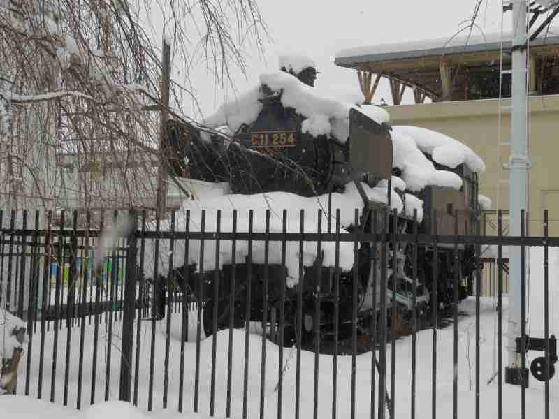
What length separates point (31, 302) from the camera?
5.27 m

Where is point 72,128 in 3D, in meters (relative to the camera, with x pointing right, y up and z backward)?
(-1.26, 0.49, -3.84)

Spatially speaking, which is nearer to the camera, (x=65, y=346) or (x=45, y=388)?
(x=45, y=388)

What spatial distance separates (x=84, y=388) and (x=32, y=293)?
108 centimetres

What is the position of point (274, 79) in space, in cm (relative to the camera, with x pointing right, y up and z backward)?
(-7, 175, -850)

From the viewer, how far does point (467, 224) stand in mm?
13891

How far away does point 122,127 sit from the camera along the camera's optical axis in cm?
393

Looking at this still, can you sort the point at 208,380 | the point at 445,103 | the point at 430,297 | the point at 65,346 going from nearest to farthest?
the point at 208,380 → the point at 65,346 → the point at 430,297 → the point at 445,103

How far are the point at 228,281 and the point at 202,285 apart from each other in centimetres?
265

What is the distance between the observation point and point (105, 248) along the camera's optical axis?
16.4ft

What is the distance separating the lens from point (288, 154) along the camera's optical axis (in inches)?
343

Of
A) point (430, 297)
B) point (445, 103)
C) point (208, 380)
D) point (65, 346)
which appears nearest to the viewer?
point (208, 380)

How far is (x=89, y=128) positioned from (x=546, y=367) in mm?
3165

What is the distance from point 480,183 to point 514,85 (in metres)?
18.2

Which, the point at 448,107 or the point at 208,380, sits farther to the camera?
the point at 448,107

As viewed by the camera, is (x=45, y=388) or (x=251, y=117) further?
(x=251, y=117)

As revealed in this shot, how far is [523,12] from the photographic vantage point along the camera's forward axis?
638 centimetres

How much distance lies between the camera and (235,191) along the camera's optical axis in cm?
883

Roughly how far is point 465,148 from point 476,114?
34.5 ft

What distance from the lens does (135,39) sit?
12.4 feet

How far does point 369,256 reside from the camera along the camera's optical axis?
859cm

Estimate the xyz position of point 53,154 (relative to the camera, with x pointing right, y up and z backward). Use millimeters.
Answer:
(-1426, 346, -3990)

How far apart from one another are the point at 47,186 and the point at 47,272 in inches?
48.0
